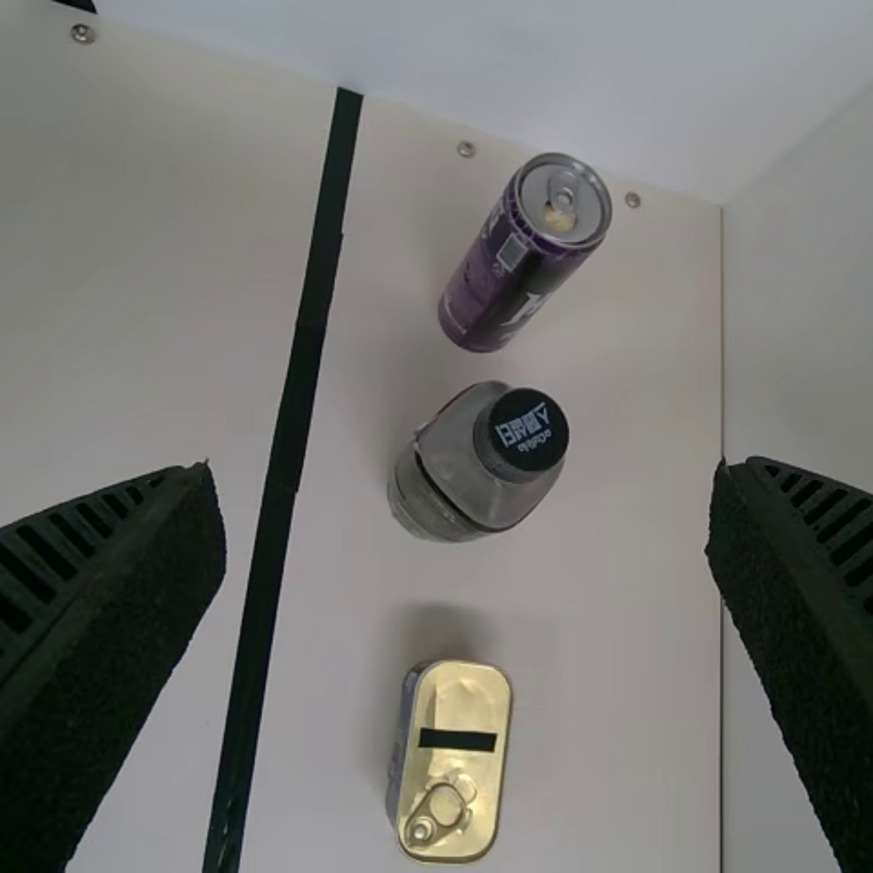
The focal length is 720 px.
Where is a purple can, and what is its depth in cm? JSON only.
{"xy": [546, 226], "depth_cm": 36.0}
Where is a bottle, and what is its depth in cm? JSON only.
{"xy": [477, 468], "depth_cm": 32.7}
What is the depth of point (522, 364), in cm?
50.4
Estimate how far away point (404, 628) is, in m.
0.43
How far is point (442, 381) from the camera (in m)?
0.48
